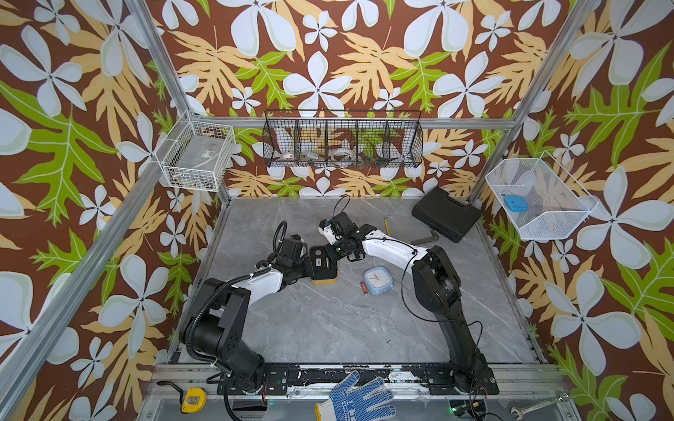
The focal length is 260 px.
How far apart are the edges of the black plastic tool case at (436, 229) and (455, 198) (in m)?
0.19
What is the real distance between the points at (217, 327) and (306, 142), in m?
0.74
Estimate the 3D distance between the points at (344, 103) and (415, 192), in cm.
56.6
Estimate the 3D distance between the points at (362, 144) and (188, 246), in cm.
76.8
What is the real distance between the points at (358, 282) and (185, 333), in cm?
60.9
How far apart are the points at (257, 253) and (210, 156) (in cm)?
40.1
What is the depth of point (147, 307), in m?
0.74
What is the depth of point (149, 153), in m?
0.75
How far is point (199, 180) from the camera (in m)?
0.80
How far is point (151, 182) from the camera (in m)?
0.72
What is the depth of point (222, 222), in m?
1.19
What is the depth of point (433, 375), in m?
0.76
